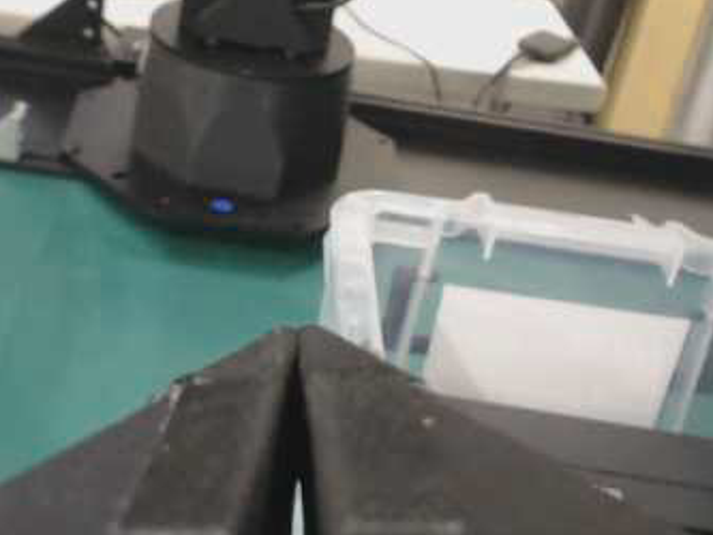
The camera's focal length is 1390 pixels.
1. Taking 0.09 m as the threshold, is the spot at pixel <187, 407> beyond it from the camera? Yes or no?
Yes
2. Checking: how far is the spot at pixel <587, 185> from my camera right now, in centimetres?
95.4 cm
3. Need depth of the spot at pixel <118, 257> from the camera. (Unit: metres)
0.736 m
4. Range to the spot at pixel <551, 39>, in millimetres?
1254 mm
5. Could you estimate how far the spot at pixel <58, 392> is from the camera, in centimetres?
61.6 cm
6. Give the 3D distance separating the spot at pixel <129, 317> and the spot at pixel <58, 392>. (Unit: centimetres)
7.8 cm
